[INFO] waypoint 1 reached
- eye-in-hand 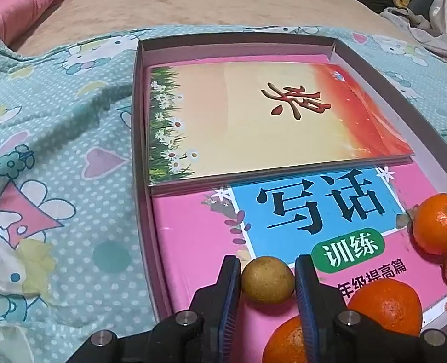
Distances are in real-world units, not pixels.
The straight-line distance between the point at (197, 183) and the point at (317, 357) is twelve centimetres.
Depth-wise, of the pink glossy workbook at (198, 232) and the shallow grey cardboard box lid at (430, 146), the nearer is the pink glossy workbook.
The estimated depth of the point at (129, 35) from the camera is thirty centimetres.
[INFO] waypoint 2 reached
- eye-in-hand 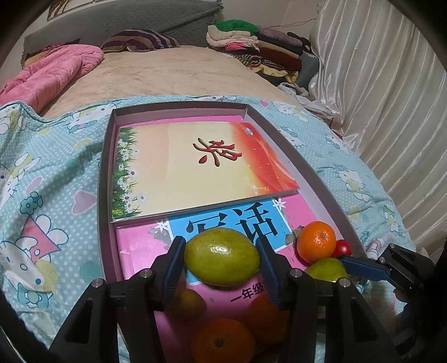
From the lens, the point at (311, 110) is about one hundred six centimetres away.
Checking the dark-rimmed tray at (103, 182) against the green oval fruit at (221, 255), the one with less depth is the green oval fruit.
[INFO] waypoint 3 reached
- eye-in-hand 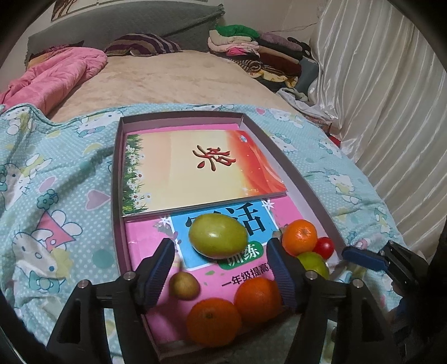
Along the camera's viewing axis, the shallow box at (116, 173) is sixteen centimetres out.
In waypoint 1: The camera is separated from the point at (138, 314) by twelve centimetres.
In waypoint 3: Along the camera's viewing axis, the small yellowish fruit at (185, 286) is twelve centimetres out.
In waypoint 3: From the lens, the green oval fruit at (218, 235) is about thirteen centimetres away.
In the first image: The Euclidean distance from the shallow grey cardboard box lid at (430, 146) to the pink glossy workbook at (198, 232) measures twenty centimetres.
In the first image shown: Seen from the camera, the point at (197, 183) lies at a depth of seventeen centimetres.
